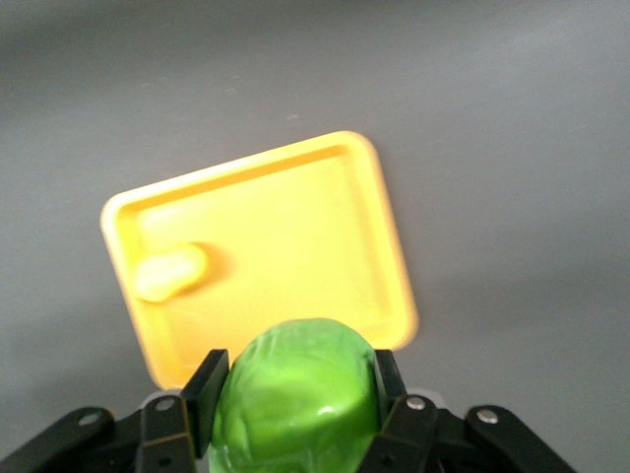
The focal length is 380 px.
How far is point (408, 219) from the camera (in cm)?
45.7
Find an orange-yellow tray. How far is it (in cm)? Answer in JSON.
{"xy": [228, 250], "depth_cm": 47.0}
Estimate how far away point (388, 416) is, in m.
0.108
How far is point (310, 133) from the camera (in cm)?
45.0
